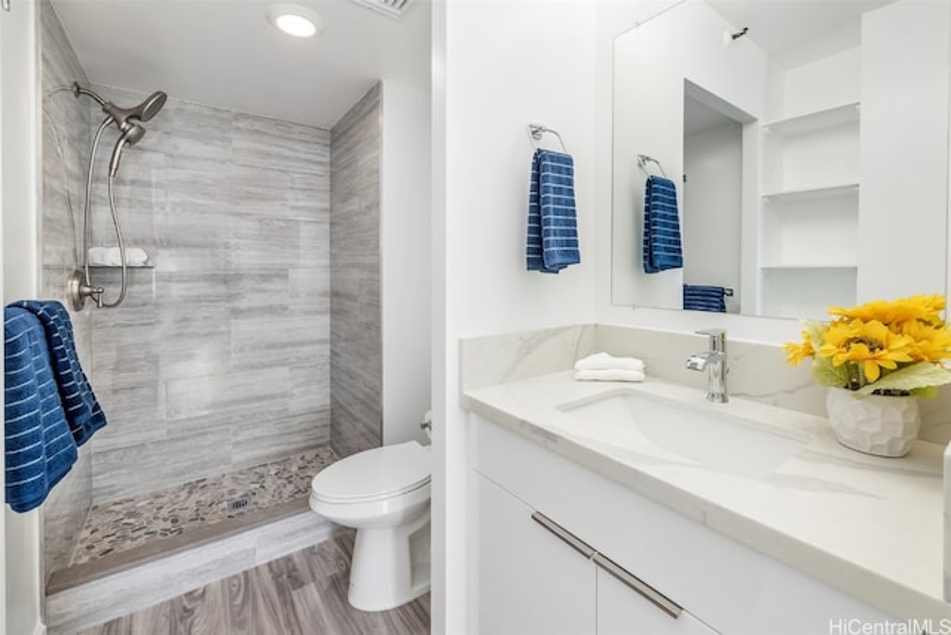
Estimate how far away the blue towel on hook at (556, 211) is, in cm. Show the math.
Edges: (553, 150), (552, 273)
Real span ≈ 35.3 cm
Span in the image = √((553 - 552)² + (273 - 150)²) = 123 px
Focal length ≈ 420 px
Depth = focal length · real span / span in the image = 420 · 35.3 / 123 = 120.5 cm
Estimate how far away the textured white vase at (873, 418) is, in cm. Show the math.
Edges: (827, 419), (919, 429)
Real span ≈ 16.3 cm
Span in the image = √((919 - 827)² + (429 - 419)²) = 93 px
Depth = focal length · real span / span in the image = 420 · 16.3 / 93 = 73.6 cm
